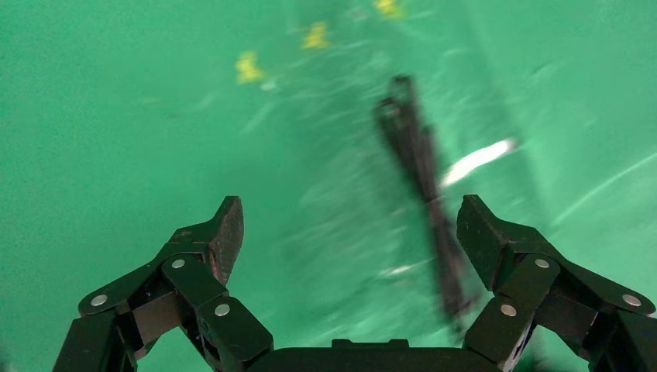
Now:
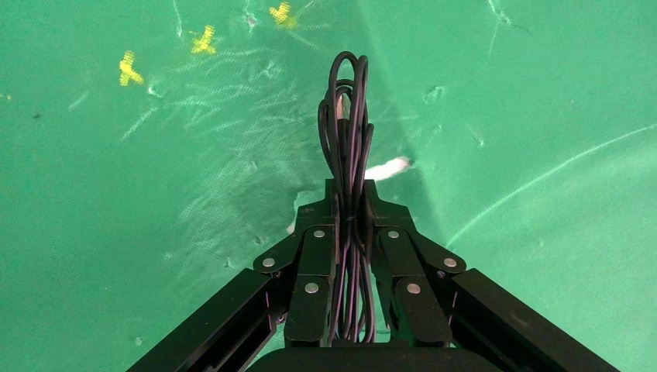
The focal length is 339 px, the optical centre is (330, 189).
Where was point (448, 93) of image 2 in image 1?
[554, 73]
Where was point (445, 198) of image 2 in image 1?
[551, 179]
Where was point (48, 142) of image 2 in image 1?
[181, 138]
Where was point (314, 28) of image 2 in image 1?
[418, 17]
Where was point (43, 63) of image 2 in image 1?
[175, 67]
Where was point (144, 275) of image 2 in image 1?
[269, 257]
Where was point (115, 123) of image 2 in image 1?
[237, 118]
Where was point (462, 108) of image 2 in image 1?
[568, 87]
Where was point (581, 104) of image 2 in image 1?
out of view
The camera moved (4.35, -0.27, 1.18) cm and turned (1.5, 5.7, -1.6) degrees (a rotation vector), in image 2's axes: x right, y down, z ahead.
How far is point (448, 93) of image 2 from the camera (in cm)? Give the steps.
Same point in image 1: (554, 73)
Lens distortion: small
With the camera's turn undone = (554, 73) rotated by (-1.5, -5.7, 1.6) degrees = (510, 95)
Disparity in x = 510 - 448 = 62 px
Pixels from centre = 510 - 330 = 180 px
Depth = (focal length * move right - pixels from centre * move ahead) / disparity = (339 * 4.35 - 180 * 1.18) / 62 = (1474.65 - 212.4) / 62 = 1262.25 / 62 = 20.4 cm
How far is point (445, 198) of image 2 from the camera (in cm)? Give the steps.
Same point in image 1: (551, 179)
Lens distortion: small
With the camera's turn undone = (551, 179) rotated by (-1.5, -5.7, 1.6) degrees = (506, 194)
Disparity in x = 506 - 445 = 61 px
Pixels from centre = 506 - 330 = 176 px
Depth = (focal length * move right - pixels from centre * move ahead) / disparity = (339 * 4.35 - 176 * 1.18) / 61 = (1474.65 - 207.68) / 61 = 1266.97 / 61 = 20.8 cm
